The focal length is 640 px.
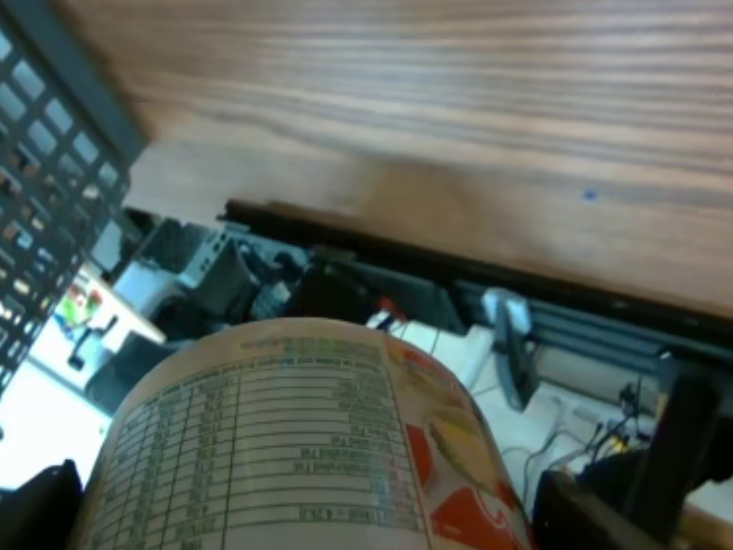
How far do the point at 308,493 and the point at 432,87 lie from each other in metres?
0.270

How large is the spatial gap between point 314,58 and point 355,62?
0.027 metres

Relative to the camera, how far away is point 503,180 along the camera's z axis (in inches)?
13.49

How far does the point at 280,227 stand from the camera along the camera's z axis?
51.8 cm

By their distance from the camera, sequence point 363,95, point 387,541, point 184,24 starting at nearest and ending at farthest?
1. point 387,541
2. point 363,95
3. point 184,24

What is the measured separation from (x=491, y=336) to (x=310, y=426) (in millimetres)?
412

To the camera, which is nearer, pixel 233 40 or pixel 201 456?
pixel 201 456

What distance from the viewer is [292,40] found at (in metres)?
0.336

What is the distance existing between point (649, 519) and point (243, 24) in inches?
13.28

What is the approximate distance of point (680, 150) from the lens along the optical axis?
0.883 feet

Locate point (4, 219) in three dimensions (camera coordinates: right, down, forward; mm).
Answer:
(-269, -41, 453)

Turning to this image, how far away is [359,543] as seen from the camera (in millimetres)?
67

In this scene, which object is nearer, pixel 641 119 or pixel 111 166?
pixel 641 119

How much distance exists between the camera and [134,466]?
0.081 meters

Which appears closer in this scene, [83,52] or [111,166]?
[83,52]

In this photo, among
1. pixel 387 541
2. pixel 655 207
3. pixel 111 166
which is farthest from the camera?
pixel 111 166

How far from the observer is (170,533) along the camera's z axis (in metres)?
0.069

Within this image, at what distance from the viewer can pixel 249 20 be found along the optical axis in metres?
0.340

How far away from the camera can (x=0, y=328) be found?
0.473m

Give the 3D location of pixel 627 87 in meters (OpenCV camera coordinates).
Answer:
(0.101, -0.073, 0.256)

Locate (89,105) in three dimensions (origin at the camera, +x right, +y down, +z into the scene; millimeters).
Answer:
(-224, -137, 497)

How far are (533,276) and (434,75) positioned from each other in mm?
155

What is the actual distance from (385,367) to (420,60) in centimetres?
24.0
